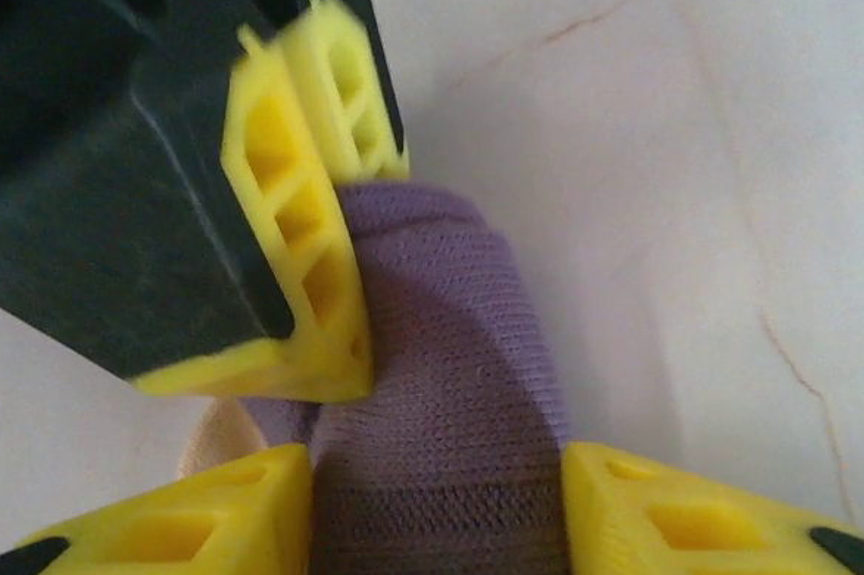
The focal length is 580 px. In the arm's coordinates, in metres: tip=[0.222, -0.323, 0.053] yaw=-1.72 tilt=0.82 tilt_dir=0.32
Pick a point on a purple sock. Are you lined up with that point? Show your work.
Purple sock: at (448, 408)
Where the gripper would land, going straight down: (435, 474)
Gap right in the image ≈ 0.003 m
Gap up in the image ≈ 0.011 m
Image right, in the arm's axes = (cos(yaw), sin(yaw)) = (cos(-1.72), sin(-1.72)) = (-0.149, -0.989)
Image up, in the arm's axes = (-sin(yaw), cos(yaw)) = (0.989, -0.149)
Move = gap right * image right + gap up * image up = 0.003 * (-0.149, -0.989) + 0.011 * (0.989, -0.149) = (0.010, -0.005) m
Goal = tip + move = (0.222, -0.323) + (0.010, -0.005) = (0.232, -0.328) m
Distance to move = sqrt(0.010^2 + (-0.005)^2) = 0.011 m
Lined up (within 0.02 m)? 0.011 < 0.02, so yes
